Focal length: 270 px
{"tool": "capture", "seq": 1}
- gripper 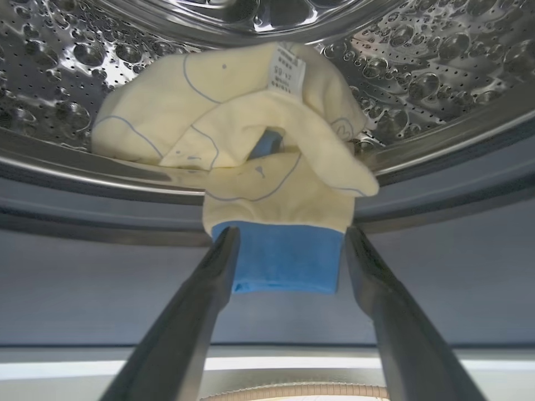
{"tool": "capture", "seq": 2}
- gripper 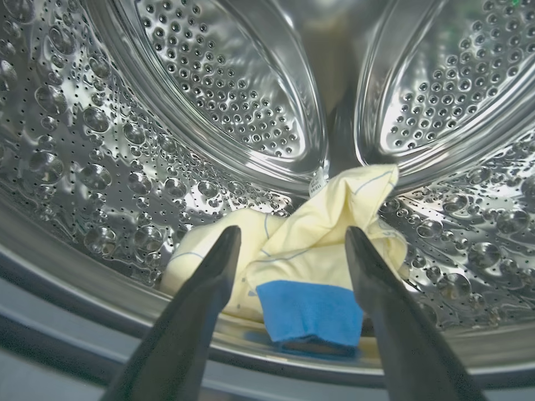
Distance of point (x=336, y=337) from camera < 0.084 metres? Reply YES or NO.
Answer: NO
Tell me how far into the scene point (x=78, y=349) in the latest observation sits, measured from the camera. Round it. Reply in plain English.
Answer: Its depth is about 0.13 metres.
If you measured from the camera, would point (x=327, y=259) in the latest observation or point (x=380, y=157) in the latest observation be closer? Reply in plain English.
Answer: It looks like point (x=327, y=259) in the latest observation is nearer.
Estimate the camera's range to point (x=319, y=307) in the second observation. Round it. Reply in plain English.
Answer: Around 0.15 metres.
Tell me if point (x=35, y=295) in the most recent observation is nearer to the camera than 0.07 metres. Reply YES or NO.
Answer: NO
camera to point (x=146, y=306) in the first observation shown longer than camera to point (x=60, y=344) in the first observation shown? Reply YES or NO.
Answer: YES
